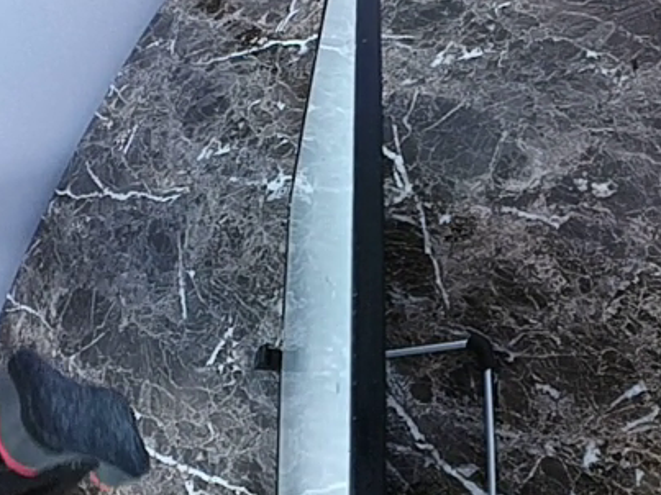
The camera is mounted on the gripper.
Q: Please verify whether the lens is less than 800 mm from the surface at (x=268, y=82). (yes/no)
A: Yes.
Q: How distant is the surface at (x=474, y=138) from the surface at (x=645, y=290)? I need it in millimeters.
A: 163 mm.
Q: What is the distance between the camera and the surface at (x=645, y=290)? I need it in millimeters.
A: 291 mm.
